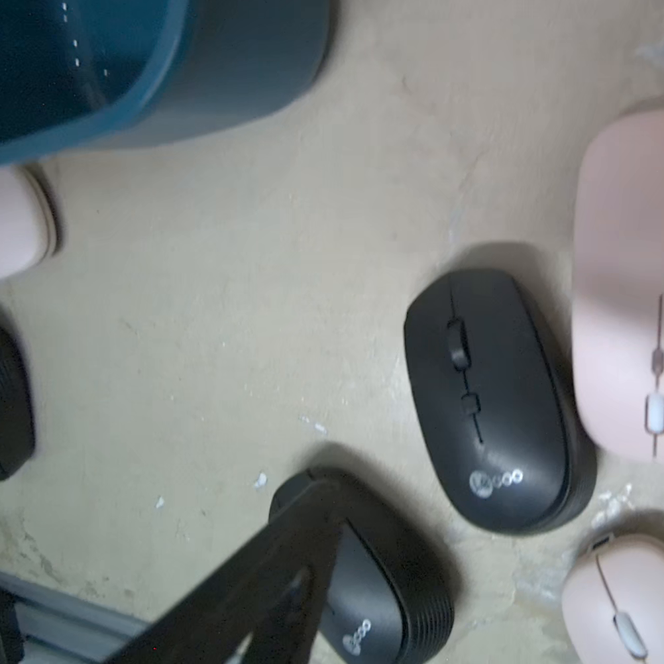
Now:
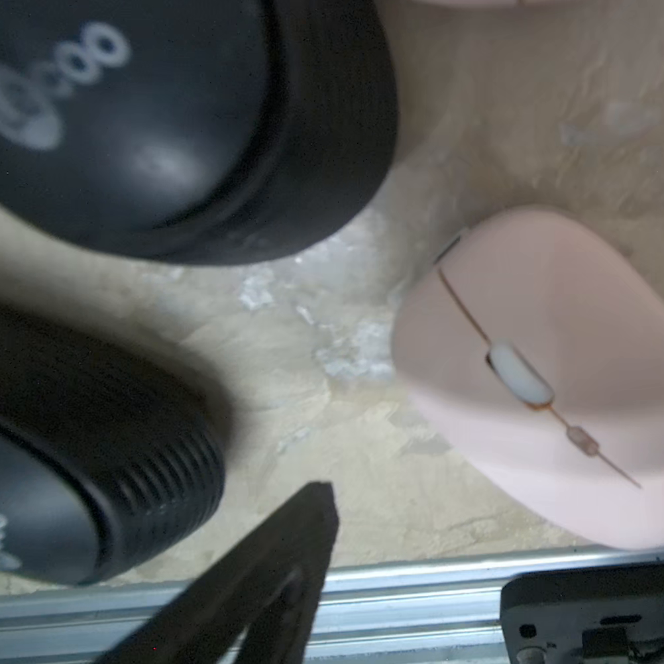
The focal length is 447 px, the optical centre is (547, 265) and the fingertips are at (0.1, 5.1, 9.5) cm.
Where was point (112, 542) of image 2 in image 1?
[402, 655]
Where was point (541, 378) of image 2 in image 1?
[640, 641]
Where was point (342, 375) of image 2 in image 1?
[524, 591]
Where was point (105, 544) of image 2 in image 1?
[400, 655]
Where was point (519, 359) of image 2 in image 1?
[630, 625]
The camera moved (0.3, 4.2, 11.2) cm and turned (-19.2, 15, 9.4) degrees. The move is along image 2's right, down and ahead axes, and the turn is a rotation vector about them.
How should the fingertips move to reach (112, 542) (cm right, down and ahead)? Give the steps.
Same point in image 1: (402, 655)
Lens distortion: small
Without the rotation = (402, 655) rotated by (19.2, -15, -9.4) degrees = (355, 491)
Parallax in x = 355 − 112 = 243 px
Pixels from centre = 355 − 547 = -192 px
Depth = (focal length × move right − pixels from centre × move ahead) ÷ parallax = (447 × 0.3 − (-192) × 11.2) ÷ 243 = (134.1 − (-2150.4)) ÷ 243 = 2284.5 ÷ 243 = 9.4 cm
Right of the camera ≈ -9.2 cm
Down from the camera ≈ 5.5 cm
Offset = (right, down, depth) − fingertips = (-9.2, 5.5, 9.4) − (0.1, 5.1, 9.5) = (-9.3, 0.4, -0.1) cm
Would the fingertips close on that exact spot? no
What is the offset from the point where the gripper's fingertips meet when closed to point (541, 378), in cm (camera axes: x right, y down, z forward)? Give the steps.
Same point in image 1: (640, 641)
Lens distortion: small, but non-square pixels can throw off triangulation
Depth ≈ 8.7 cm
Right of the camera ≈ -0.1 cm
Down from the camera ≈ 2.0 cm
Offset = (right, down, depth) − fingertips = (-0.1, 2.0, 8.7) − (0.1, 5.1, 9.5) = (-0.2, -3.1, -0.8) cm
Would the fingertips close on that exact spot? no
